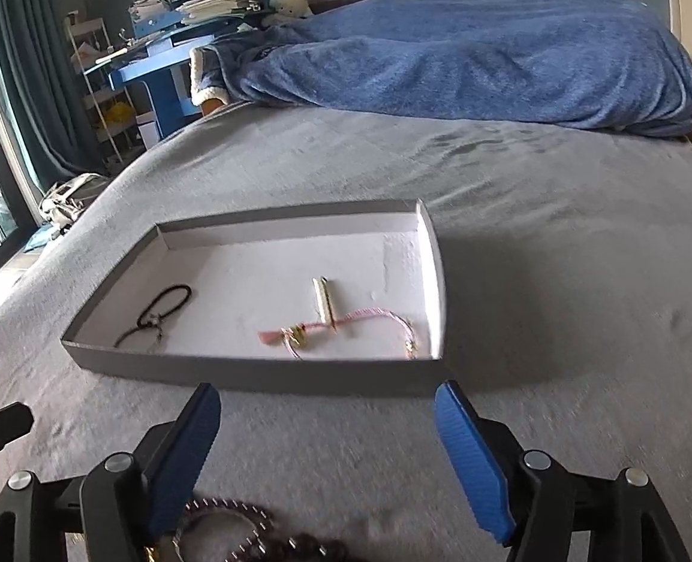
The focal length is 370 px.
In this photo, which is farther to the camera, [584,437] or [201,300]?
[201,300]

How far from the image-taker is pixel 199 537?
5.98 inches

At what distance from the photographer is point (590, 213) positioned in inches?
14.52

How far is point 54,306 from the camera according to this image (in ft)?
1.093

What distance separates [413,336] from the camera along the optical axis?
24.8 cm

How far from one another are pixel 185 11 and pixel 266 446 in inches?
55.71

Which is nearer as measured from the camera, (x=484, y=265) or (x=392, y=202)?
(x=484, y=265)

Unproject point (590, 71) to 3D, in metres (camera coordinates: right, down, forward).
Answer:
(0.561, -0.479, 0.600)

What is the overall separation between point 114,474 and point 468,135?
68.8 centimetres

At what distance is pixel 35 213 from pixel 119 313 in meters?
1.964

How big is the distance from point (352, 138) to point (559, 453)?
23.50 inches

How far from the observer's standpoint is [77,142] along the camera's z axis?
5.087ft

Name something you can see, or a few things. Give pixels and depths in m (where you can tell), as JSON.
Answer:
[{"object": "shallow grey box", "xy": [263, 374], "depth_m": 0.213}, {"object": "thinner bead bracelet", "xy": [221, 539]}, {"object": "black cord bracelet", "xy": [161, 314]}, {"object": "pale tube", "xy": [329, 320], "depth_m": 0.270}, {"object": "blue blanket", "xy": [479, 60], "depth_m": 0.723}]

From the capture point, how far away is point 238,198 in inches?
19.16

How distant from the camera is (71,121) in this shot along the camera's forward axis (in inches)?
57.92

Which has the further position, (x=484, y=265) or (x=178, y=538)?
(x=484, y=265)

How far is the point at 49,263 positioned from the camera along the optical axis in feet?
1.319

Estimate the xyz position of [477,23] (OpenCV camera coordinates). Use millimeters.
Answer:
(367, -704, 782)
